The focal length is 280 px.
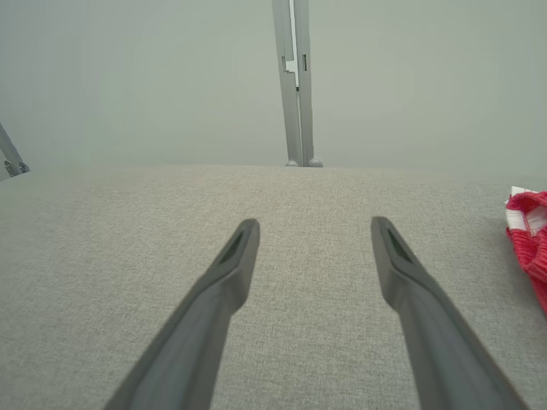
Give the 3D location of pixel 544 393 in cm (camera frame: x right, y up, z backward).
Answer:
(16.3, -11.5, -14.6)

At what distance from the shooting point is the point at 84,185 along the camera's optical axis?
0.47 meters

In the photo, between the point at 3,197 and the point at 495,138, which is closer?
the point at 3,197

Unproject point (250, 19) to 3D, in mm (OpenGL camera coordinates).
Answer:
(-50, 410, -624)

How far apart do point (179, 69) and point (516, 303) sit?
31.41 inches

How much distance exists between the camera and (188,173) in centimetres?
47.4

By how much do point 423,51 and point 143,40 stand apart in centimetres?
65.8

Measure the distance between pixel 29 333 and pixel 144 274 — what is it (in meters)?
0.09

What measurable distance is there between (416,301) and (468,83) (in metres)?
0.70

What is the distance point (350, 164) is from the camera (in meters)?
0.76

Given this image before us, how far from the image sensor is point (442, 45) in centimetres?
55.0

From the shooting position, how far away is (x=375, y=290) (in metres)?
0.22

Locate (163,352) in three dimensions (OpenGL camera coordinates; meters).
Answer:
(-0.024, -0.032, -0.063)

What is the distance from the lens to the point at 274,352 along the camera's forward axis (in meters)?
0.20

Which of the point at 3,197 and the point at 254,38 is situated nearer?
the point at 3,197

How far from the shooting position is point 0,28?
790mm

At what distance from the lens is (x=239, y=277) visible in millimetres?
87

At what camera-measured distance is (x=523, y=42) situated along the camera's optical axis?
1.650 feet

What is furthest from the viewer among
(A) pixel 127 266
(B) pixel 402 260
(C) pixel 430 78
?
(C) pixel 430 78

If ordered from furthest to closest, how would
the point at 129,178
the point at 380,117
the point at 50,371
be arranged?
the point at 380,117 > the point at 129,178 > the point at 50,371

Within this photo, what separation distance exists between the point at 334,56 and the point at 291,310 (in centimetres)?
59.6

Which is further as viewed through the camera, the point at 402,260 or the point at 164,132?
the point at 164,132
